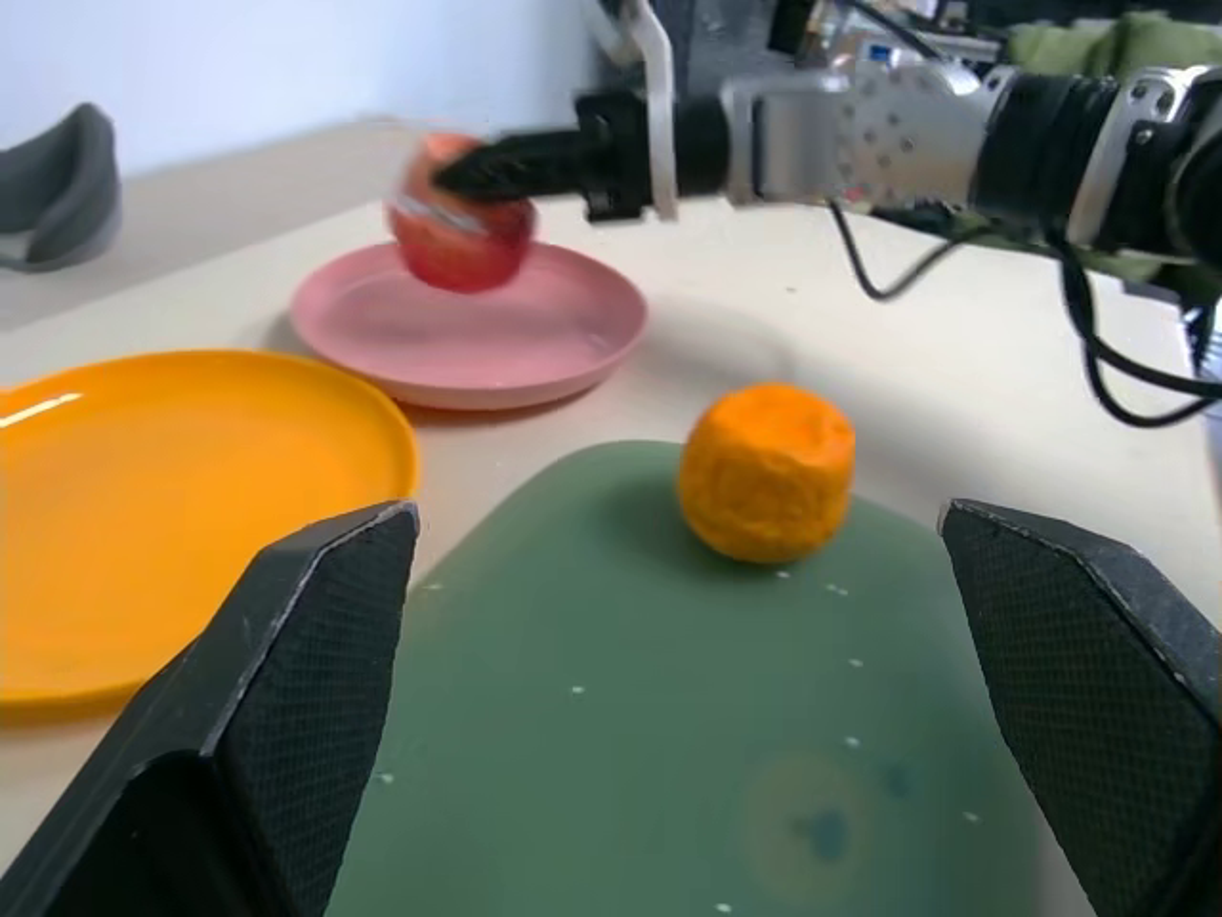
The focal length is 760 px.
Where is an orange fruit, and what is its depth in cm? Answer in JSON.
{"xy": [768, 472], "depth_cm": 25.8}
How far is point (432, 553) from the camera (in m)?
0.285
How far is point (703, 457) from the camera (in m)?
0.270
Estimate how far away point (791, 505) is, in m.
0.262
